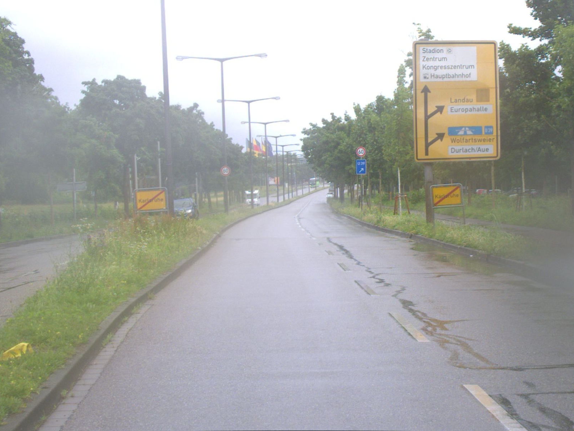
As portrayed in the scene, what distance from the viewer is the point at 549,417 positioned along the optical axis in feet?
26.9

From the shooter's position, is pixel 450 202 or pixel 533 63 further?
pixel 533 63

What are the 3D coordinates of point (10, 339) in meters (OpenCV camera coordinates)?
(-2.50, 1.11, 11.13)

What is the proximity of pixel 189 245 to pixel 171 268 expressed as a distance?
710 centimetres

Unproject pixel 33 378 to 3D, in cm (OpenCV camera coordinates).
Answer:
(-183, 117, 891)

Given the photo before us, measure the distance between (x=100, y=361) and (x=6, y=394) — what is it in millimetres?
2734

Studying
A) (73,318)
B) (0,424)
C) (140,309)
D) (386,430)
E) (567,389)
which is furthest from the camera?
(140,309)

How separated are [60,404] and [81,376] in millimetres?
1212

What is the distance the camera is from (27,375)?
912 centimetres

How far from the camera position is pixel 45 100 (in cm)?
5562

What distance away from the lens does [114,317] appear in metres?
13.8

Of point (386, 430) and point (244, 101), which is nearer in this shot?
point (386, 430)

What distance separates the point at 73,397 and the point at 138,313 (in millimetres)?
5869

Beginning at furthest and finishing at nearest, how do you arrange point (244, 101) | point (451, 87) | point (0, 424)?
point (451, 87) → point (244, 101) → point (0, 424)

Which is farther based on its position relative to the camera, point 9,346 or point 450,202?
point 450,202

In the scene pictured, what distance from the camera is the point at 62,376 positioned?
936 cm

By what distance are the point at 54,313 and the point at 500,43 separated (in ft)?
107

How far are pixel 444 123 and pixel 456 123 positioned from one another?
44 centimetres

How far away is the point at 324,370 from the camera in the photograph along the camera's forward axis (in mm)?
10635

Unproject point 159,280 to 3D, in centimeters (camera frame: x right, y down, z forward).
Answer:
(-199, 100, 1913)

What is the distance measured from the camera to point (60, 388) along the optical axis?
350 inches

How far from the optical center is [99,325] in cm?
1236

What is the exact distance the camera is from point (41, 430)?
783 cm
